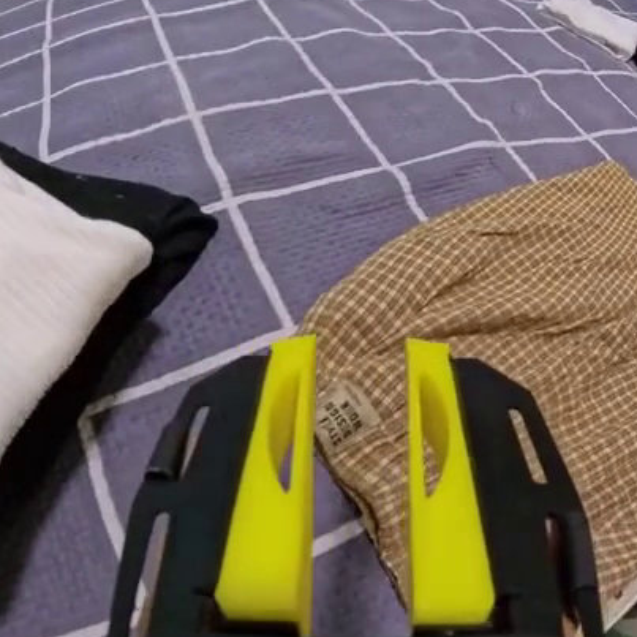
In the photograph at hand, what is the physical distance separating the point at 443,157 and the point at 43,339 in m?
0.44

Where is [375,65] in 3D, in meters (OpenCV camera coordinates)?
(0.074, -0.359, 0.572)

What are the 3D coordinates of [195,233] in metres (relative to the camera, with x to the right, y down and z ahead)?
(-0.107, -0.074, 0.375)

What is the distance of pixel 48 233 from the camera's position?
235 millimetres

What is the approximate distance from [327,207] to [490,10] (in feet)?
2.27

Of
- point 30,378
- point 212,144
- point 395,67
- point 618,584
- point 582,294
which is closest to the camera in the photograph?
point 30,378

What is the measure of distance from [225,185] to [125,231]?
0.597 feet

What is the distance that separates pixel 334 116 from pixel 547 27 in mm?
617

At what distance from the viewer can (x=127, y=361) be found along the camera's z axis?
33.1 cm

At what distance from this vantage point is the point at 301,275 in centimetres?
38.0

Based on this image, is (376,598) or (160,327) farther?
(160,327)

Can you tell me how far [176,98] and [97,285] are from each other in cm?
35.1

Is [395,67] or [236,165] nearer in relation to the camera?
[236,165]

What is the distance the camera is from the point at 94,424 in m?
0.30

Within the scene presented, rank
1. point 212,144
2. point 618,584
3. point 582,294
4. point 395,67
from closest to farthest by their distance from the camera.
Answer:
1. point 618,584
2. point 582,294
3. point 212,144
4. point 395,67

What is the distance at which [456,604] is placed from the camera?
0.06m

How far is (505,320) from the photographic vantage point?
0.34 metres

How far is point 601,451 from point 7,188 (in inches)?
18.71

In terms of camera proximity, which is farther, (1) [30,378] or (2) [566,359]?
(2) [566,359]

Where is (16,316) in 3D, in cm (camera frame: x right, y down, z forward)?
(-16.5, -0.3, 21.3)

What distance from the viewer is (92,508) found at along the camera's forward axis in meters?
0.27

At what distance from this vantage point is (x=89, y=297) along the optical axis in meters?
0.24

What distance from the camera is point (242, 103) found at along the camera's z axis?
0.49 metres
